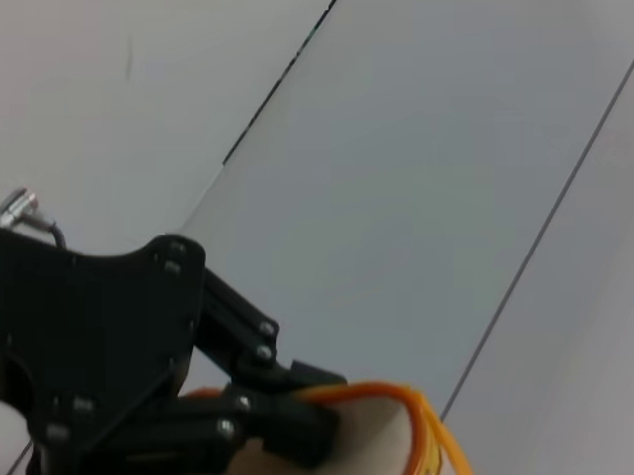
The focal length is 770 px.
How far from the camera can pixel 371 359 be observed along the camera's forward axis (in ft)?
2.188

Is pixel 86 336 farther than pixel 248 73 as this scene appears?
No

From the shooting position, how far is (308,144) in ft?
2.769

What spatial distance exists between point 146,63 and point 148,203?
0.493 feet

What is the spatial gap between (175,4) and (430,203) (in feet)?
1.135

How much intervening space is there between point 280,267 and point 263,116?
8.45 inches

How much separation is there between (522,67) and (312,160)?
235 millimetres

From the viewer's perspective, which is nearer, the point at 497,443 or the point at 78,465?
the point at 78,465

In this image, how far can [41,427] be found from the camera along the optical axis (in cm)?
18.3

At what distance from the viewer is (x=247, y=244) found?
0.819 meters

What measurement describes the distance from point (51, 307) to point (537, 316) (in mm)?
468

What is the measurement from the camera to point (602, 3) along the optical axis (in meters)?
0.719

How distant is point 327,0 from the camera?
3.106ft

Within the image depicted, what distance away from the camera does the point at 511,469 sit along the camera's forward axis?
559mm

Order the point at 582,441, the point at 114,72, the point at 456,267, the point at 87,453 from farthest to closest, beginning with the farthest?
the point at 114,72
the point at 456,267
the point at 582,441
the point at 87,453

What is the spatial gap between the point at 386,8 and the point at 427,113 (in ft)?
0.567

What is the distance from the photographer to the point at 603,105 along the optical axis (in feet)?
2.195

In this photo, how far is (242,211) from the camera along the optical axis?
2.783 feet

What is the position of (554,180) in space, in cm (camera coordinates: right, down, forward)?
(20.3, -4.9, 66.0)

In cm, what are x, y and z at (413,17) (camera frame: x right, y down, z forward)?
(10.6, -24.2, 84.7)

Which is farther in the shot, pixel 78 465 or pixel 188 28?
pixel 188 28

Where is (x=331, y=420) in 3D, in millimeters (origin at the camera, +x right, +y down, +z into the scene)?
(4, 50, 209)

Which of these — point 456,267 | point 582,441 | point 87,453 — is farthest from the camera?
point 456,267
